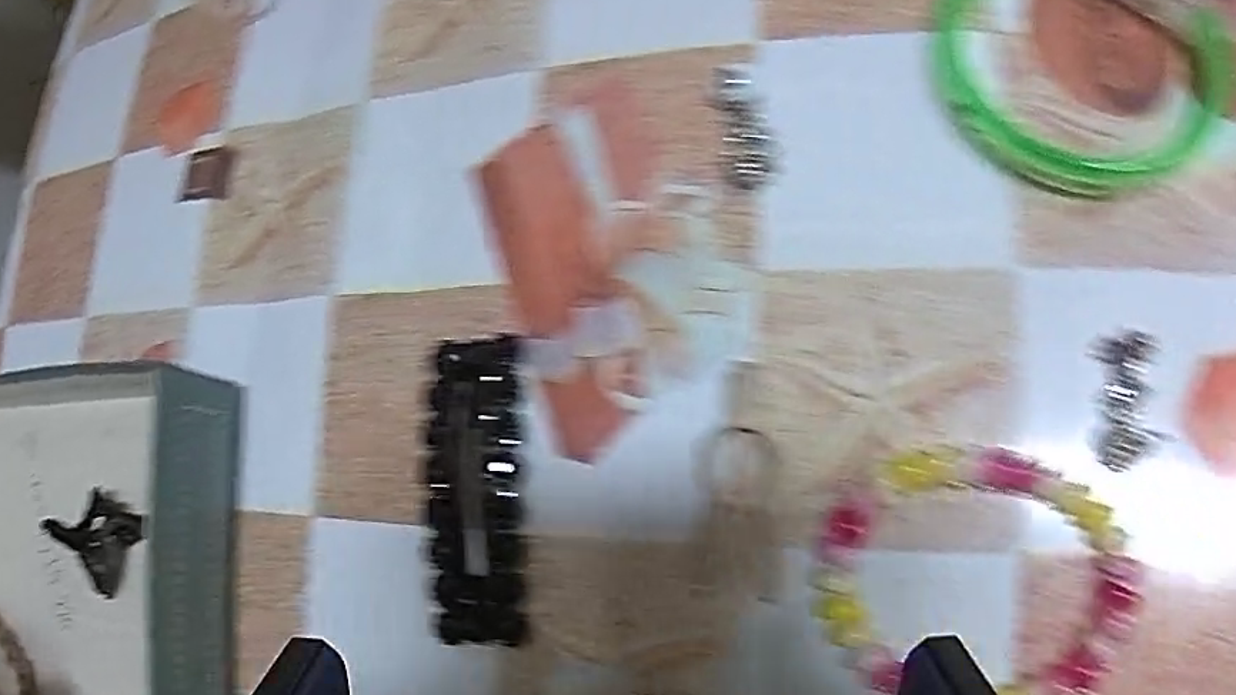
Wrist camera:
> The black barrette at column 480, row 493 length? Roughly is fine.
around 8 cm
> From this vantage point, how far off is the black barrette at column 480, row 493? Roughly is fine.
around 22 cm
